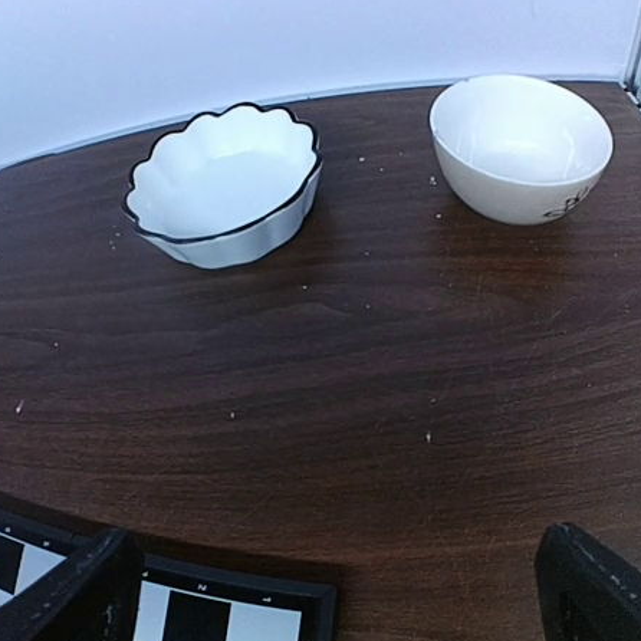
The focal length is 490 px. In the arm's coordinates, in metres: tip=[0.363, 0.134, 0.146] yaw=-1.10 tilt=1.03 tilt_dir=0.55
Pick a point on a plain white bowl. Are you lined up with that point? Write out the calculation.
Plain white bowl: at (519, 199)
Where the gripper would land if it went straight down: (382, 585)
Error right in the image: about 0.093 m
Error up in the image: about 0.184 m
Image right, in the arm's axes = (cos(yaw), sin(yaw)) = (cos(-1.10), sin(-1.10)) = (0.454, -0.891)
Image up, in the arm's axes = (-sin(yaw), cos(yaw)) = (0.891, 0.454)
Move = error right * image right + error up * image up = 0.093 * (0.454, -0.891) + 0.184 * (0.891, 0.454) = (0.206, 0.001) m
Target = tip + move = (0.363, 0.134) + (0.206, 0.001) = (0.569, 0.135) m
Length of the move = sqrt(0.206^2 + 0.001^2) = 0.206 m
Lined up (within 0.02 m)? 0.206 >= 0.02, so no
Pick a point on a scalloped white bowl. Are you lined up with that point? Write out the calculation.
Scalloped white bowl: at (224, 242)
Where the gripper would land if it went straight down: (382, 585)
Error right in the image: about -0.080 m
Error up in the image: about 0.187 m
Image right, in the arm's axes = (cos(yaw), sin(yaw)) = (cos(-1.10), sin(-1.10)) = (0.454, -0.891)
Image up, in the arm's axes = (-sin(yaw), cos(yaw)) = (0.891, 0.454)
Move = error right * image right + error up * image up = -0.080 * (0.454, -0.891) + 0.187 * (0.891, 0.454) = (0.130, 0.156) m
Target = tip + move = (0.363, 0.134) + (0.130, 0.156) = (0.493, 0.290) m
Length of the move = sqrt(0.130^2 + 0.156^2) = 0.203 m
Lined up (within 0.02 m)? 0.203 >= 0.02, so no
